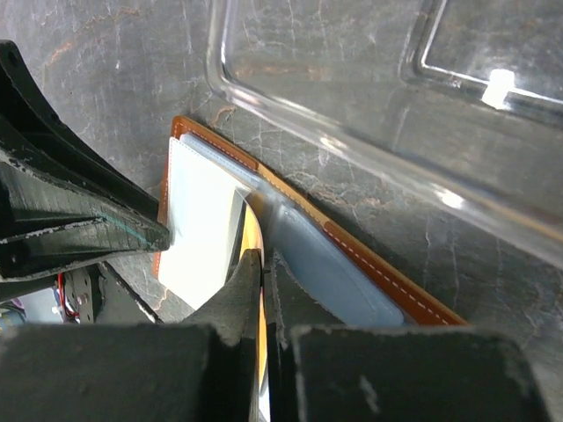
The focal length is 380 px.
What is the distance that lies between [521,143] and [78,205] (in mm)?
174

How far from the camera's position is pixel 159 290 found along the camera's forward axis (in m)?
0.25

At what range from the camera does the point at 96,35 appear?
0.24 meters

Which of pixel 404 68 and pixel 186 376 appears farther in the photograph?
pixel 404 68

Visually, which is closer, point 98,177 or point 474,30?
point 474,30

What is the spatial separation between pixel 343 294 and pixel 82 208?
0.13 m

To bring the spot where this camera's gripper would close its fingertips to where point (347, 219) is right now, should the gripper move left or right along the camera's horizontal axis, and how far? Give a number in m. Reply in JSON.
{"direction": "right", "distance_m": 0.030}

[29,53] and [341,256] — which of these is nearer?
[341,256]

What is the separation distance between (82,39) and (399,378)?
0.31 metres

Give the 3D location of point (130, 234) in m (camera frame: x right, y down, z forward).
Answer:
(-0.076, 0.012, 0.188)

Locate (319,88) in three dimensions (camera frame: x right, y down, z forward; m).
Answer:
(0.013, -0.043, 0.132)

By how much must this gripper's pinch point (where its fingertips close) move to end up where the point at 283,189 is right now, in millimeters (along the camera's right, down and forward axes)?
(8, -26, 2)

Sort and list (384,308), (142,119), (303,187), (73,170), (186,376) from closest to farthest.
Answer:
(186,376) < (384,308) < (303,187) < (73,170) < (142,119)

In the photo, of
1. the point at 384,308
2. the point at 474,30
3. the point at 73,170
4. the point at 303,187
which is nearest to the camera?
the point at 474,30

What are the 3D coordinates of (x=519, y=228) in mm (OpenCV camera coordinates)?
(61, 4, 99)

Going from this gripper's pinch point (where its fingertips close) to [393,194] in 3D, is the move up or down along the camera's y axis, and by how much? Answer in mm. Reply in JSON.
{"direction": "up", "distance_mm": 22}

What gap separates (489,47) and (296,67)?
0.06 m

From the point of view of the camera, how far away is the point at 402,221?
0.12 meters

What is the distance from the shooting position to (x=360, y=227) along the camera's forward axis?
13.2cm

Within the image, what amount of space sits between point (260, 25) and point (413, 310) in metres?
0.12

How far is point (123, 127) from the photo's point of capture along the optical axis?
243 millimetres

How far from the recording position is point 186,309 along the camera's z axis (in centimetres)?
23.3

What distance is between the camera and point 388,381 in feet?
0.10

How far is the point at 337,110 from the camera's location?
0.424 ft

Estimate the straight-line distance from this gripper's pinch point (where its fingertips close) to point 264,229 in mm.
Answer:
11

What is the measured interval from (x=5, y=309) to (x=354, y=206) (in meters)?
0.74

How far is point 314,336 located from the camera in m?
0.03
